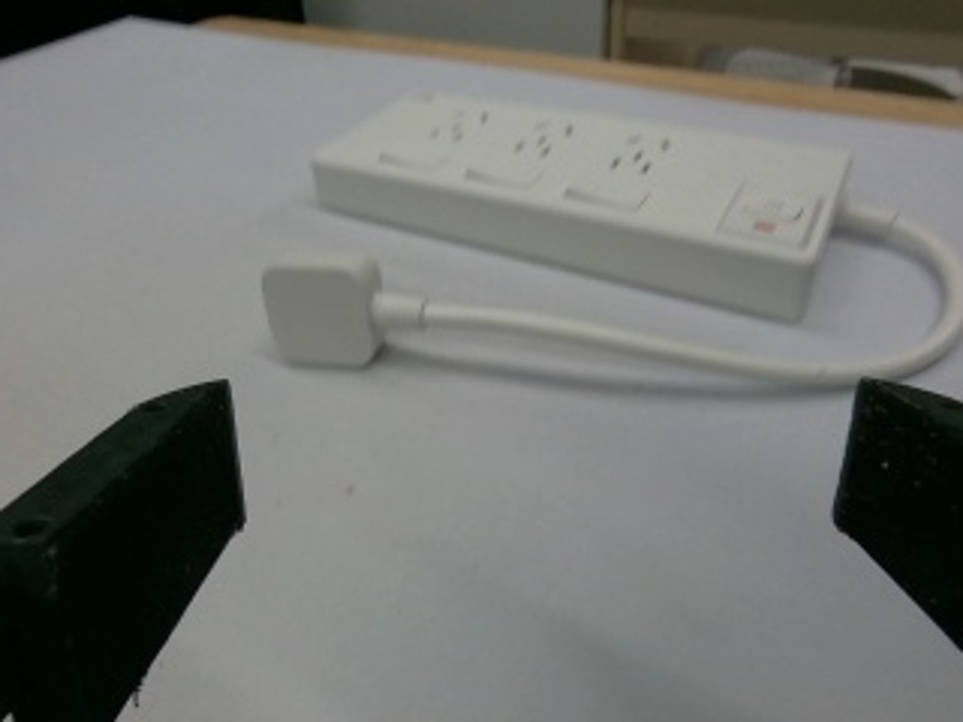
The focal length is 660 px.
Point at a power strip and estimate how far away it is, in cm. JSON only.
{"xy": [687, 212], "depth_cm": 23.0}
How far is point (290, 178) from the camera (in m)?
0.335
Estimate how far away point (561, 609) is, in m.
0.152
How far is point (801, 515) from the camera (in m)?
0.165
